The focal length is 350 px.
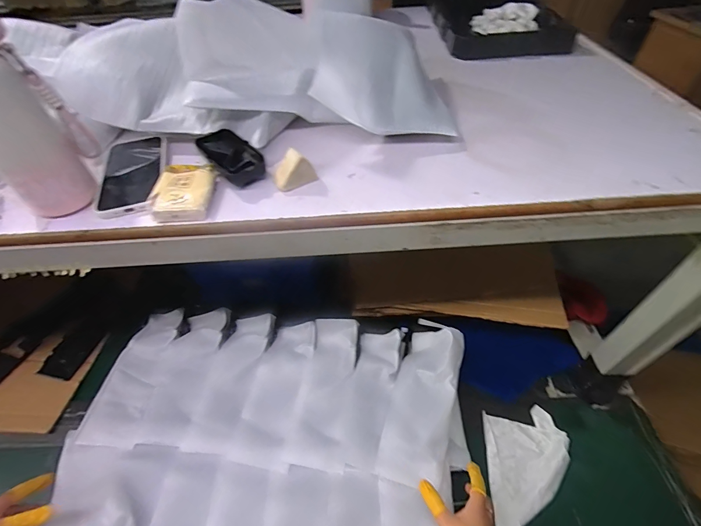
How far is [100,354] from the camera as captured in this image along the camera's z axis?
2.636 feet

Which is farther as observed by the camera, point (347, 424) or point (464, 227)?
point (347, 424)

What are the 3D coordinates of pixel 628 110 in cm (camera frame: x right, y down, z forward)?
(39.5, -21.6, 49.7)

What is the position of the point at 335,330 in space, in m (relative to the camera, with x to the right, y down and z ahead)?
(-0.029, 0.126, 0.653)

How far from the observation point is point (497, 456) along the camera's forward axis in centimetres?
61.7

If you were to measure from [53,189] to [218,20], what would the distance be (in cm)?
27.6

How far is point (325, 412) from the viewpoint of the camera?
576mm

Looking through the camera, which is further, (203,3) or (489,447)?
(489,447)

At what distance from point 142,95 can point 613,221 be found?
0.612 m

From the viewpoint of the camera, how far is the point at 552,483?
584 mm

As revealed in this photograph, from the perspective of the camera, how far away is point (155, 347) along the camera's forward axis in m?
0.646

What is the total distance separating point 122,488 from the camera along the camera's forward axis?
493mm

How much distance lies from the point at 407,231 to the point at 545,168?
21.5 cm

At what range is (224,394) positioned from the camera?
1.942 ft

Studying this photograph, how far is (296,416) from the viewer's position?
0.571 m

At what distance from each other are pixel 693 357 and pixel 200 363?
3.953 ft

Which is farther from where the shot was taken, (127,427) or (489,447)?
(489,447)

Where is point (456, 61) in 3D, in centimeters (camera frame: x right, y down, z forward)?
(19.2, -36.6, 63.4)

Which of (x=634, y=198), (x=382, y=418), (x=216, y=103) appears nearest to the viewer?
(x=634, y=198)

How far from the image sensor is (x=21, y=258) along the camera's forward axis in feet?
1.347

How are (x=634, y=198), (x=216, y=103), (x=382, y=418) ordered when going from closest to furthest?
1. (x=634, y=198)
2. (x=216, y=103)
3. (x=382, y=418)

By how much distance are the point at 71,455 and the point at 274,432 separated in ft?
0.991

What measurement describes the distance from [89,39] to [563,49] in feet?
2.536
